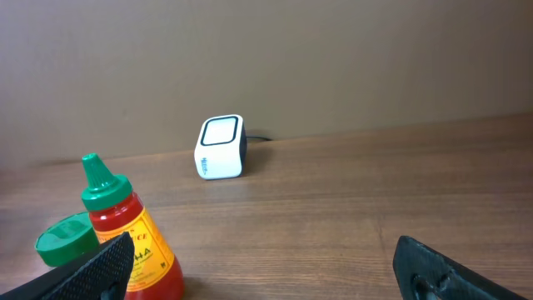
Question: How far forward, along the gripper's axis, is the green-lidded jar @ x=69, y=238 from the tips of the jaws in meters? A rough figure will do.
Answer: Approximately 0.16 metres

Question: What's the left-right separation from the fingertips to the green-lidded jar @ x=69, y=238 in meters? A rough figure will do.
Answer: Left 0.22 metres

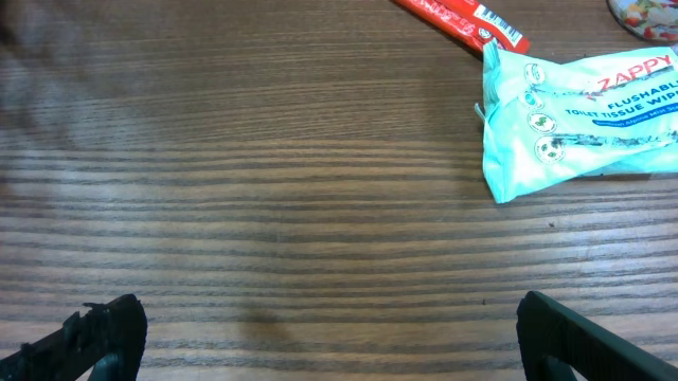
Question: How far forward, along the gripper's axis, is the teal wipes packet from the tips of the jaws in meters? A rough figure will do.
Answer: Approximately 0.10 metres

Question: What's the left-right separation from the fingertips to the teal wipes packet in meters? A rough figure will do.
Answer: Right 0.12 metres

